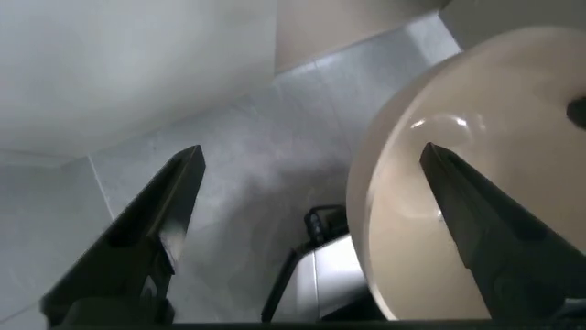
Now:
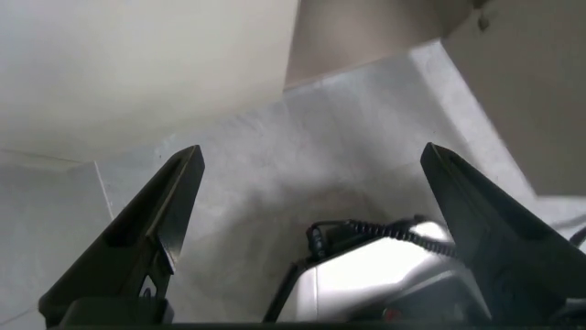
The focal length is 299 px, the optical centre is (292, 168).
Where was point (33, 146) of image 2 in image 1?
[18, 145]
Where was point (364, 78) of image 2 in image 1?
[360, 56]
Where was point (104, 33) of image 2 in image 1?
[68, 21]
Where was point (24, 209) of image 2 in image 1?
[17, 209]
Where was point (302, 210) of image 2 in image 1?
[301, 195]
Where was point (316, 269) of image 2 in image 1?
[314, 255]
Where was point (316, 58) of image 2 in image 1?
[307, 37]
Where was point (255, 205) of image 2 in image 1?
[252, 194]
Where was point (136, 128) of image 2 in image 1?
[125, 121]
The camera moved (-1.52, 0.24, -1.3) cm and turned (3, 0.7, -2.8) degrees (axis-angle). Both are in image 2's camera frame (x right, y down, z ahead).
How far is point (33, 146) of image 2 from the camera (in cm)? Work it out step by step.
Same point in image 1: (18, 145)
Lens distortion: small
Corrected for the turn = (18, 145) rotated by (-3, -0.7, 2.8) degrees = (13, 147)
Disparity in x = 13 - 33 = -20 px
Pixels from centre = 13 - 292 = -279 px
Depth = (focal length * move right - pixels from centre * move ahead) / disparity = (299 * (-1.52) - (-279) * (-1.3)) / (-20) = (-454.48 - 362.7) / (-20) = -817.18 / (-20) = 40.9 cm
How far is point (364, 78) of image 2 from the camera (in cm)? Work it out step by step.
Same point in image 1: (360, 56)
Lens distortion: small
Corrected for the turn = (360, 56) rotated by (-3, -0.7, 2.8) degrees = (360, 77)
Disparity in x = 360 - 364 = -4 px, too small to triangulate
Estimated depth ≈ 74.9 cm
